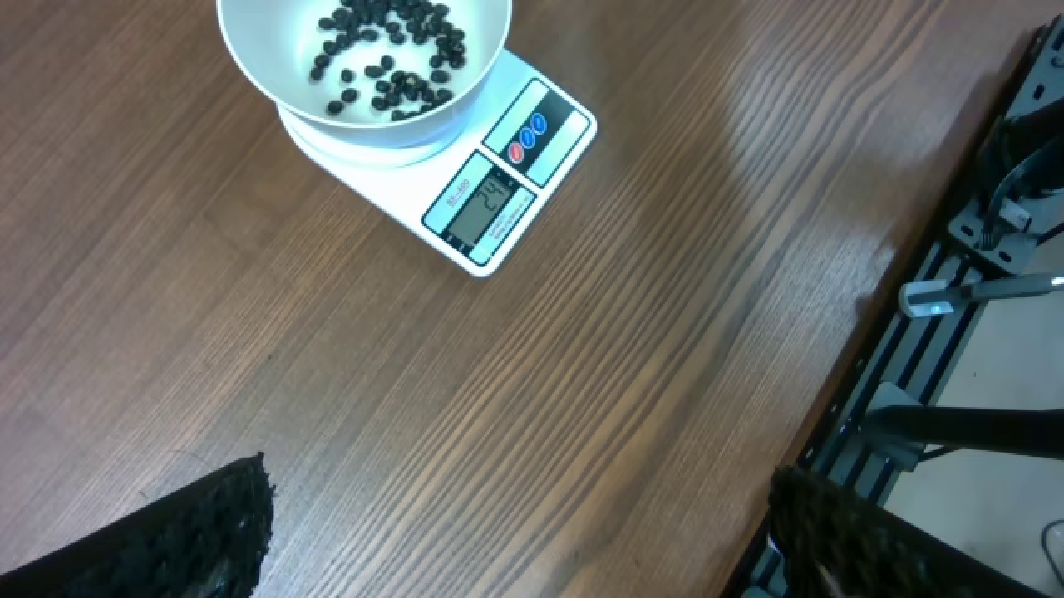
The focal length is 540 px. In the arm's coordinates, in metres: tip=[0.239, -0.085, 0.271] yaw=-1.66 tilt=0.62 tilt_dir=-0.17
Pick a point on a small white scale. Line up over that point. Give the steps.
Small white scale: pixel (467, 196)
Where the gripper would land: (505, 416)
Gap right in the picture ≈ -0.030 m
Gap up in the picture ≈ 0.152 m
Picture right, in the arm's axes = (cos(yaw), sin(yaw)) = (cos(-1.66), sin(-1.66)) = (-0.089, -0.996)
Picture up, in the arm's axes = (-sin(yaw), cos(yaw)) = (0.996, -0.089)
Move = gap right × picture right + gap up × picture up = -0.030 × (-0.089, -0.996) + 0.152 × (0.996, -0.089) = (0.154, 0.016) m
Target = tip + move = (0.239, -0.085) + (0.154, 0.016) = (0.393, -0.069) m
Length of the move = √(0.154² + 0.016²) = 0.155 m
Lined up before moving (within 0.02 m)? 0.155 ≥ 0.02, so no
